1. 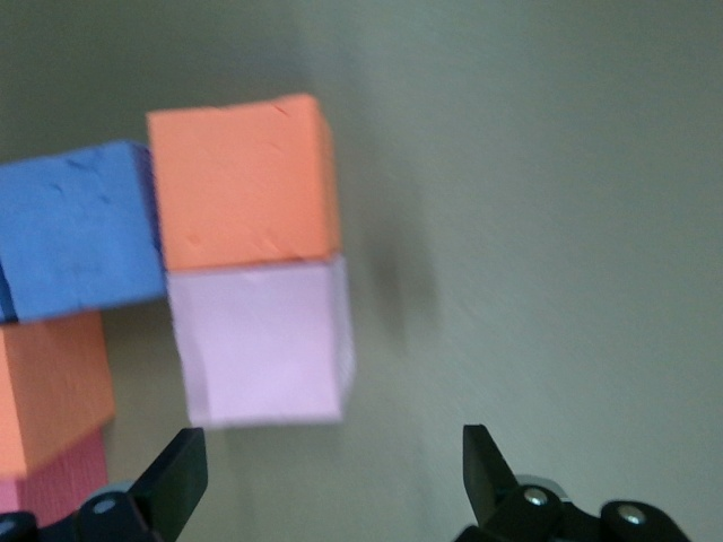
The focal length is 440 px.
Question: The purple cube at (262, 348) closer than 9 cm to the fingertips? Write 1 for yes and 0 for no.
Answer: 1

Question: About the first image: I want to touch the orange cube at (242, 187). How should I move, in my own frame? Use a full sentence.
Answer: I can touch the orange cube at (242, 187) with my fingertips by moving 3.3 cm to the left, 9.1 cm up and 0.5 cm forward.

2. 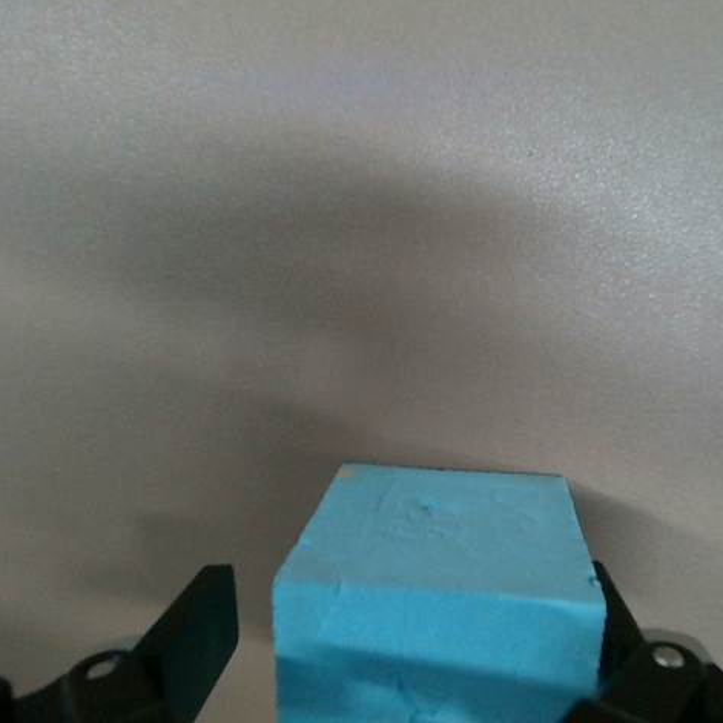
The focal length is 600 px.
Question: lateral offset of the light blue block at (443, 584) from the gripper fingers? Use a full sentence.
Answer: Measured left/right from the fingertips, the light blue block at (443, 584) sits 1.0 cm to the right.

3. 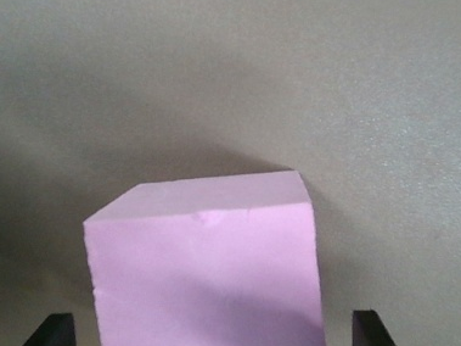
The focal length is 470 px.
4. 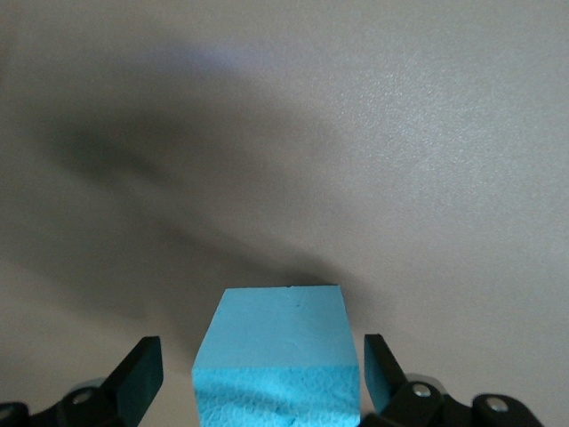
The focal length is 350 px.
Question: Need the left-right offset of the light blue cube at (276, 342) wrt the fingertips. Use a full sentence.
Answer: Measured left/right from the fingertips, the light blue cube at (276, 342) sits 0.7 cm to the right.

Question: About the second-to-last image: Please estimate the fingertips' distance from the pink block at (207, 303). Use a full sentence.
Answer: The distance separating the pink block at (207, 303) from the fingertips is 4.1 cm.

